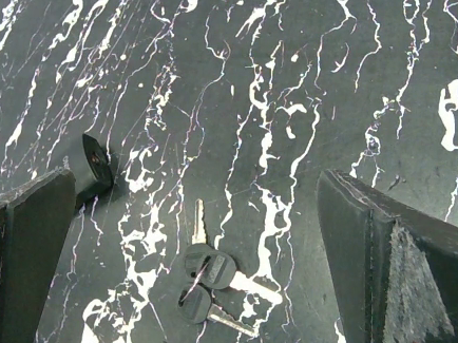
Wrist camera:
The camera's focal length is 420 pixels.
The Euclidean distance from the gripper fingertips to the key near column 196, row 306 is 18.3 cm.
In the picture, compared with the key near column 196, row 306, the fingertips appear higher.
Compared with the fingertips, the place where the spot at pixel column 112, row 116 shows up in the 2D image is higher.
